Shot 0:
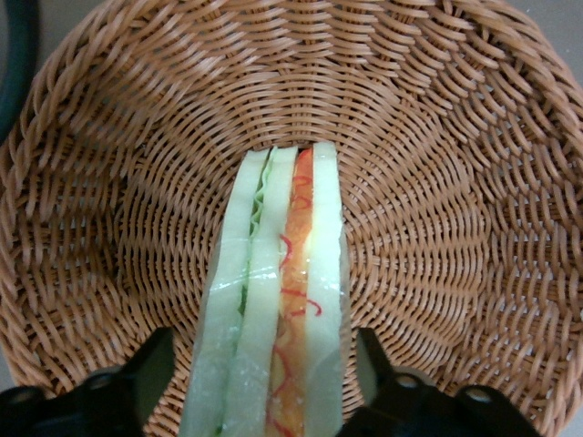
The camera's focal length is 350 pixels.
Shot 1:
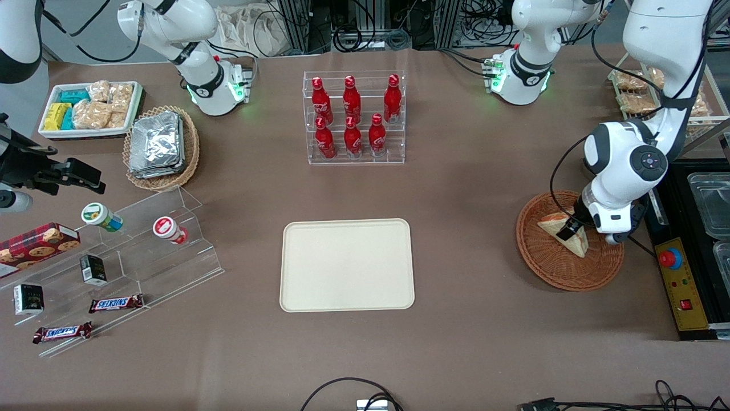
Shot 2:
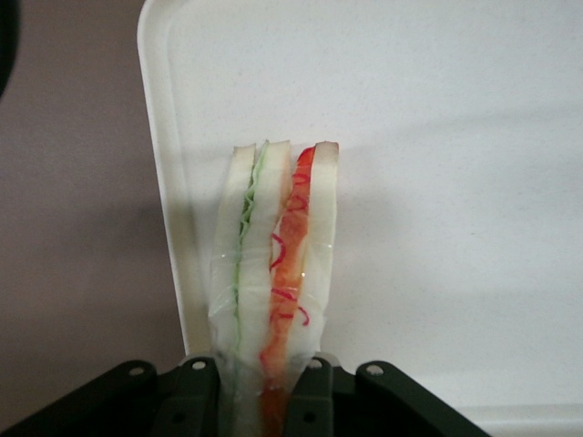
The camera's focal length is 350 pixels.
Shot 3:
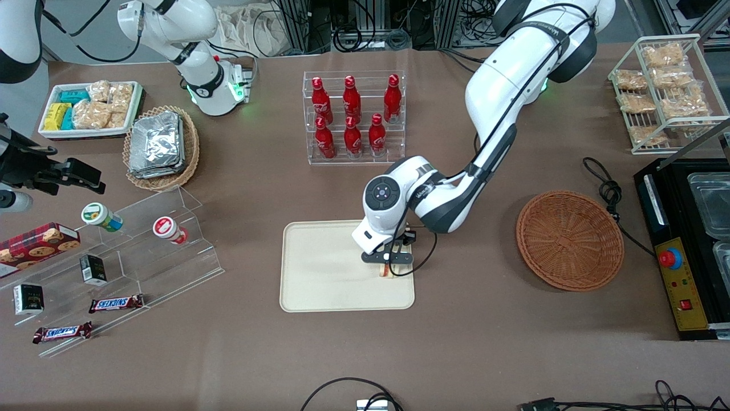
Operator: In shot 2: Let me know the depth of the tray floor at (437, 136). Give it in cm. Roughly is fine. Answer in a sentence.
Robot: The distance between the camera and the tray floor at (437, 136) comes out to 18 centimetres.
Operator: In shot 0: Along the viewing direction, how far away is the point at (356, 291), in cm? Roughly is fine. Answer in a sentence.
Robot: The depth of the point at (356, 291) is 20 centimetres.
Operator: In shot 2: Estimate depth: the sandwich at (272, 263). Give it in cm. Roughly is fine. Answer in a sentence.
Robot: The sandwich at (272, 263) sits 14 centimetres from the camera.
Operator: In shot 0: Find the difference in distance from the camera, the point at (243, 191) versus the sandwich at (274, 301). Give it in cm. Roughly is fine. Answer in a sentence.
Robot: The extra depth of the point at (243, 191) over the sandwich at (274, 301) is 4 centimetres.
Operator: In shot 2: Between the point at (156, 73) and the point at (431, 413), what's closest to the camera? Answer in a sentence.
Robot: Between the point at (431, 413) and the point at (156, 73), the nearer to the camera turns out to be the point at (431, 413).
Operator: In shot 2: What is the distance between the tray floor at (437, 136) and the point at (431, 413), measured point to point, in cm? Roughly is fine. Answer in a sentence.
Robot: Going straight from the tray floor at (437, 136) to the point at (431, 413) covers 14 centimetres.
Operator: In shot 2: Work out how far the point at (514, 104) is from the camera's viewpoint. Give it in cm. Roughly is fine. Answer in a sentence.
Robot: Looking through the camera, the point at (514, 104) is about 18 centimetres away.
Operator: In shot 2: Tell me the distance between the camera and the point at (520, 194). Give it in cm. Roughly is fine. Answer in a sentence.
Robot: The depth of the point at (520, 194) is 19 centimetres.
